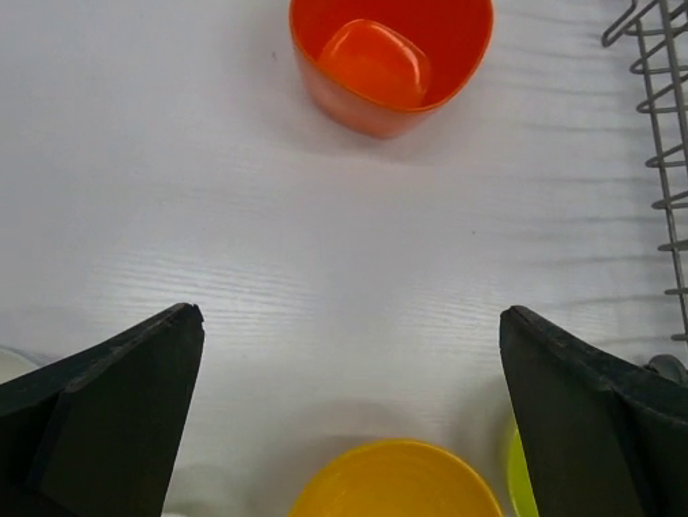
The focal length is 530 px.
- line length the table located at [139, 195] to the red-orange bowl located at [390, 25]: 20.2cm
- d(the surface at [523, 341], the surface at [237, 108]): 27.9cm
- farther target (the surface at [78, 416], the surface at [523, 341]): the surface at [523, 341]
